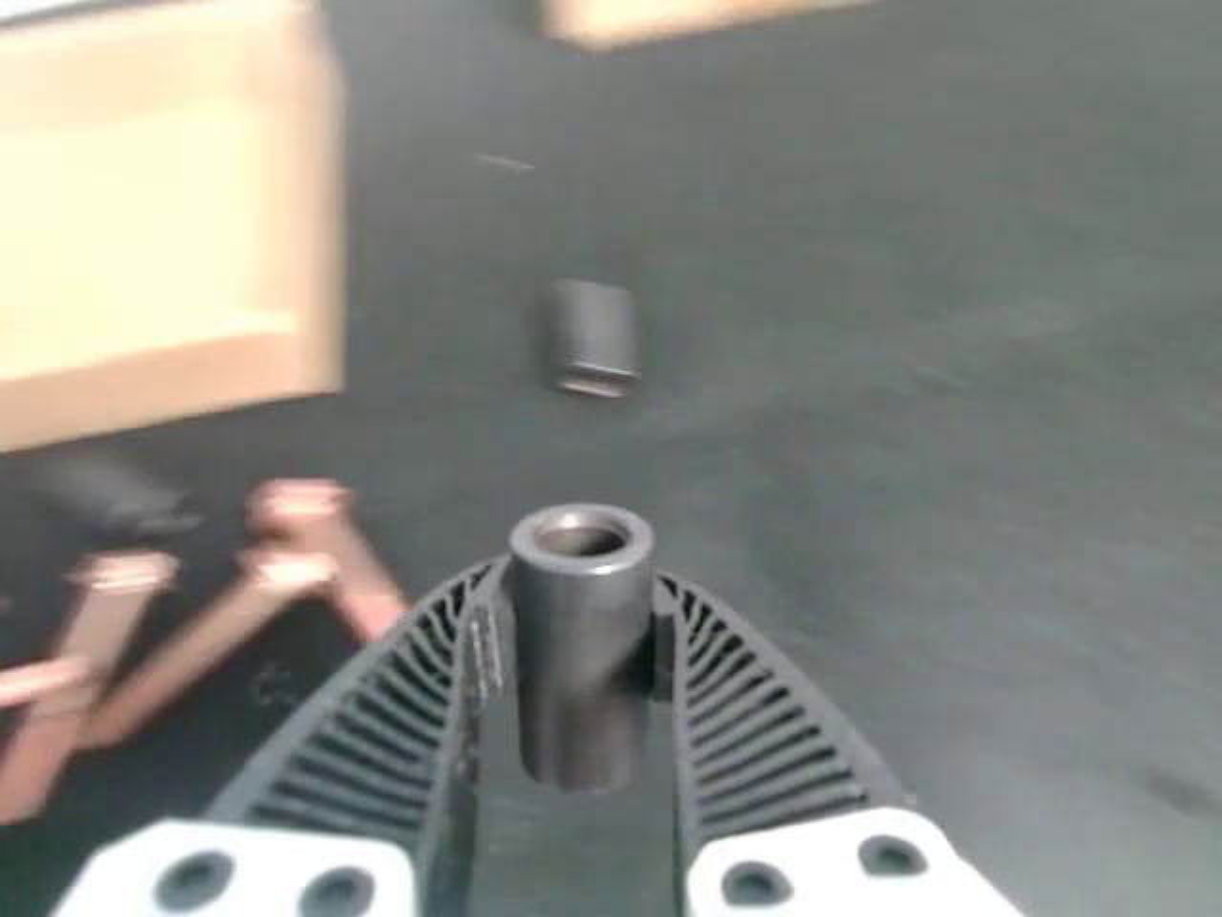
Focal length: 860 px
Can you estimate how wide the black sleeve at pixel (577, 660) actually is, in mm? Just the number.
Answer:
18
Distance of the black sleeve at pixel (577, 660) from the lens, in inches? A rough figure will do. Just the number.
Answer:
5
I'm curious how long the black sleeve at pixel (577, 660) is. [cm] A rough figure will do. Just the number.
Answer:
4
